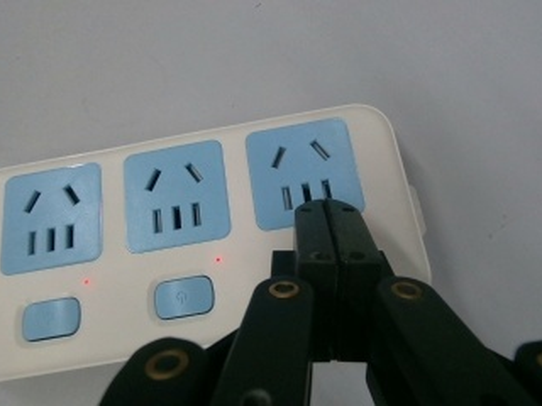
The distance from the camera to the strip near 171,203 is 0.120 m.
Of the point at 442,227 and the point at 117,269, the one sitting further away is the point at 442,227.
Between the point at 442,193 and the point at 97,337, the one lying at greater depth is the point at 442,193.
